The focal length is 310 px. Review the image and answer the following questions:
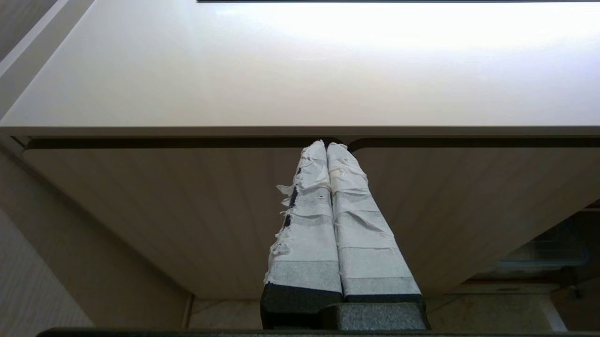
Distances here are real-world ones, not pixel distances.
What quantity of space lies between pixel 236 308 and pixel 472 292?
0.867 meters

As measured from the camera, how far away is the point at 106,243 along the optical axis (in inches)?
24.52

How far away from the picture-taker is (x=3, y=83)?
0.346 meters

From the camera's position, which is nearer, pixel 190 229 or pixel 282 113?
pixel 282 113

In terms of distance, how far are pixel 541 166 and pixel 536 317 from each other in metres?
1.022

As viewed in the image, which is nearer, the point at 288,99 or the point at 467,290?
the point at 288,99

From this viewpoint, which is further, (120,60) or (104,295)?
(104,295)

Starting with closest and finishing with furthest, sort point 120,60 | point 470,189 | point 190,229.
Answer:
point 120,60 < point 470,189 < point 190,229

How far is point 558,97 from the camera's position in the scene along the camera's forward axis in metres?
0.359

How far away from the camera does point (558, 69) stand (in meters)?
0.389

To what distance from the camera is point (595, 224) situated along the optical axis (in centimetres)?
89.1

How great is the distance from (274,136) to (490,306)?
1.175 m

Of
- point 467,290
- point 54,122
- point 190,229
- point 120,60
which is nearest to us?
point 54,122

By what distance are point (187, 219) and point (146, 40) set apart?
0.283 meters

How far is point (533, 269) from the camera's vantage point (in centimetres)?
93.3

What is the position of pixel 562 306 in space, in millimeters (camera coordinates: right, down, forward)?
(888, 457, 1019)

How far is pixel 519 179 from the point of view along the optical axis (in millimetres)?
418

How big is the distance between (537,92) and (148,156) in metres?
0.478

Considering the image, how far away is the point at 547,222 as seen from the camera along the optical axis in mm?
545

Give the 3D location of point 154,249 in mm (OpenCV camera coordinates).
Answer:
(-317, 168, 654)

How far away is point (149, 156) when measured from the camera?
0.368m

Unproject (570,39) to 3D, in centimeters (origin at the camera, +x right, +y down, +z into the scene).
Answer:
(38.1, -18.9, 42.5)

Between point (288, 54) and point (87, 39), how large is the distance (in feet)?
0.916
